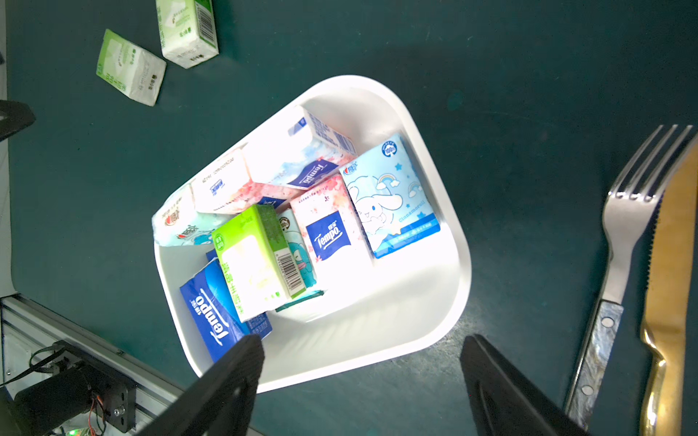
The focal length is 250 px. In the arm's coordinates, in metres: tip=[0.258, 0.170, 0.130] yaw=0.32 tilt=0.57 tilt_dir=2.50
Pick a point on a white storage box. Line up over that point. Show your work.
White storage box: pixel (403, 312)
Where the gripper would land: (408, 277)
Error right in the image ≈ -0.001 m
Error up in the image ≈ -0.021 m
Image right, in the arm's axes = (cos(yaw), sin(yaw)) = (cos(0.32), sin(0.32)) = (0.949, 0.315)
Image up, in the arm's axes = (-sin(yaw), cos(yaw)) = (-0.315, 0.949)
Move = error right × image right + error up × image up = -0.001 × (0.949, 0.315) + (-0.021) × (-0.315, 0.949) = (0.006, -0.020) m
Goal = tip + move = (0.258, 0.170) + (0.006, -0.020) = (0.264, 0.150) m
Length of the move = √(0.006² + (-0.020)²) = 0.021 m
Lined up before moving (within 0.02 m)? 0.021 ≥ 0.02, so no
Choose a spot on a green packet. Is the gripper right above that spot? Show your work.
Green packet: pixel (129, 67)
Where the gripper would land: (408, 277)
Error right in the image ≈ -0.309 m
Error up in the image ≈ 0.207 m
Image right, in the arm's axes = (cos(yaw), sin(yaw)) = (cos(0.32), sin(0.32)) = (0.949, 0.315)
Image up, in the arm's axes = (-sin(yaw), cos(yaw)) = (-0.315, 0.949)
Move = error right × image right + error up × image up = -0.309 × (0.949, 0.315) + 0.207 × (-0.315, 0.949) = (-0.358, 0.099) m
Goal = tip + move = (0.258, 0.170) + (-0.358, 0.099) = (-0.100, 0.269) m
Length of the move = √((-0.358)² + 0.099²) = 0.371 m
Lined up (within 0.02 m)? 0.371 ≥ 0.02, so no
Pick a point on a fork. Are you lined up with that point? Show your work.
Fork: pixel (633, 198)
Where the gripper would land: (408, 277)
Error right in the image ≈ 0.144 m
Error up in the image ≈ 0.061 m
Image right, in the arm's axes = (cos(yaw), sin(yaw)) = (cos(0.32), sin(0.32)) = (0.949, 0.315)
Image up, in the arm's axes = (-sin(yaw), cos(yaw)) = (-0.315, 0.949)
Move = error right × image right + error up × image up = 0.144 × (0.949, 0.315) + 0.061 × (-0.315, 0.949) = (0.117, 0.103) m
Goal = tip + move = (0.258, 0.170) + (0.117, 0.103) = (0.375, 0.273) m
Length of the move = √(0.117² + 0.103²) = 0.156 m
Lined up (within 0.02 m)? 0.156 ≥ 0.02, so no
